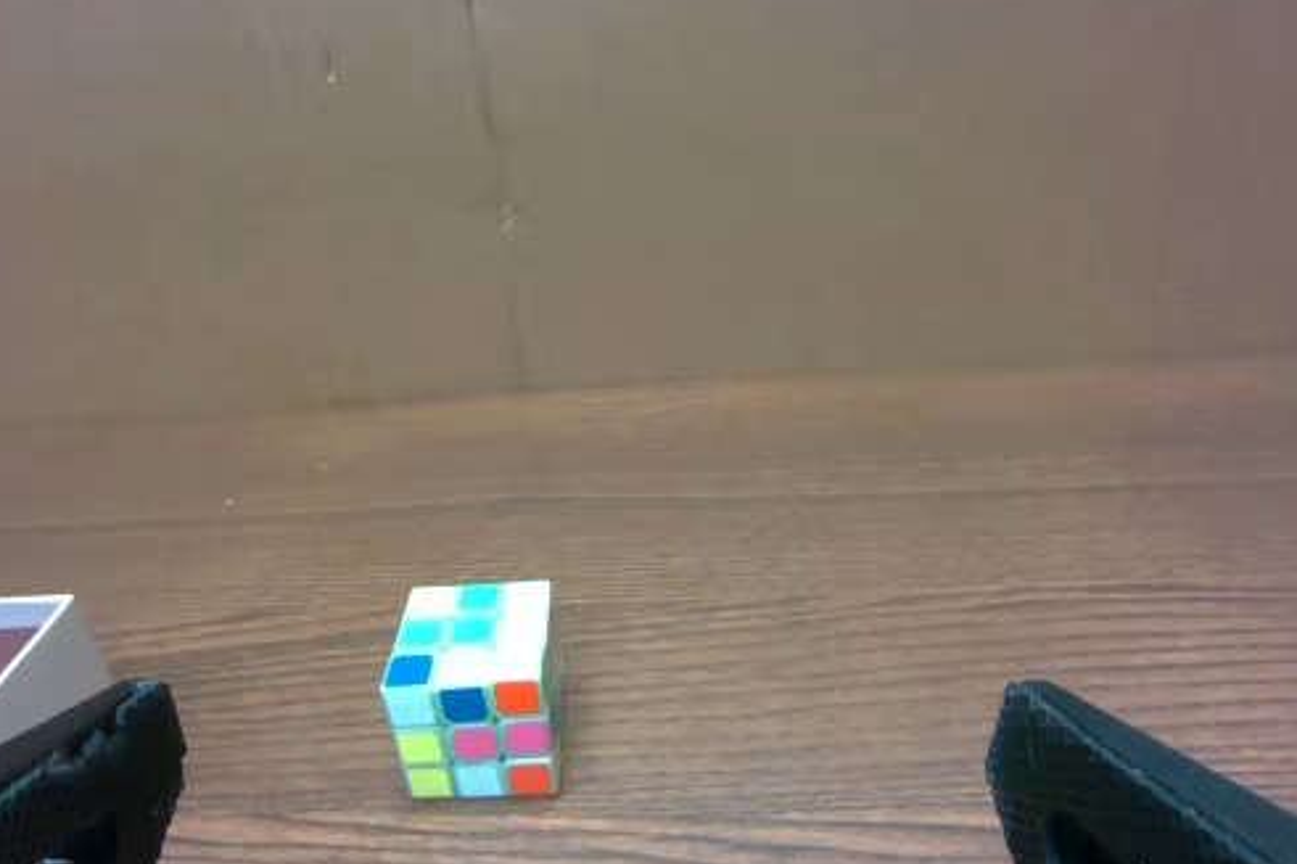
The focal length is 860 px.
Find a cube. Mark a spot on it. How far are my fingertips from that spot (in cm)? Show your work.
Where the fingertips would meet: at (571, 731), depth: about 9.5 cm
Cube: at (471, 675), depth: about 30.2 cm
Ahead = object depth - fingertip depth = 30.2 - 9.5 = 20.7 cm
Right of the fingertips: about -3.6 cm
Down from the fingertips: about 5.6 cm
Total distance = sqrt(ahead^2 + right^2 + down^2) = sqrt(20.7^2 + (-3.6)^2 + 5.6^2) = 21.7 cm
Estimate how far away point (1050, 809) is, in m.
0.084
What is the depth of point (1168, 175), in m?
0.541
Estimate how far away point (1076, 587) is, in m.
0.391
